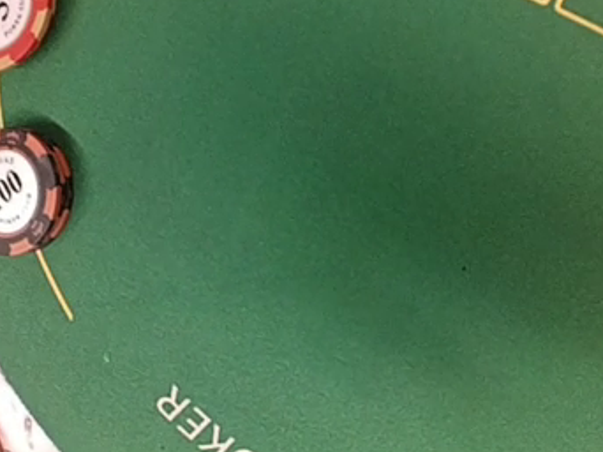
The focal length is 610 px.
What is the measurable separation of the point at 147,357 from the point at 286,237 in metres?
0.058

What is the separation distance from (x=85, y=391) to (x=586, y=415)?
15.8 cm

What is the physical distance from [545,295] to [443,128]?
0.056 metres

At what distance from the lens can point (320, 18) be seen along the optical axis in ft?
0.550

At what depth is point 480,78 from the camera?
162mm

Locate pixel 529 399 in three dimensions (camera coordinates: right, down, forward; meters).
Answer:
(0.067, 0.052, 0.166)

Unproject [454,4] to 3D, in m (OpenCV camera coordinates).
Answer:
(0.043, -0.063, 0.162)

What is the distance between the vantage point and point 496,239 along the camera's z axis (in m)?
0.165

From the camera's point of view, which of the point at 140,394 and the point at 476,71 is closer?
the point at 476,71

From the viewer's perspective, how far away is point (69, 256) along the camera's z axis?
0.602 ft

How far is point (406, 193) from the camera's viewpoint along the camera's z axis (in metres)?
0.168

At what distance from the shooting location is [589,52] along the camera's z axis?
0.157 meters

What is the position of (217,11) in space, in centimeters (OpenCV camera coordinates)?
(-2.5, -6.3, 17.2)

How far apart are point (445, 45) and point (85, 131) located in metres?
0.111

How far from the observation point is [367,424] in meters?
0.174

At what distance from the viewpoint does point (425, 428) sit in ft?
0.562

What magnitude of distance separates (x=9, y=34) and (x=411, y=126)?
128 millimetres

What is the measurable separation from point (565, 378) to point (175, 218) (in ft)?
0.410

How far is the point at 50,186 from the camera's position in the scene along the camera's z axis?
17.2 cm
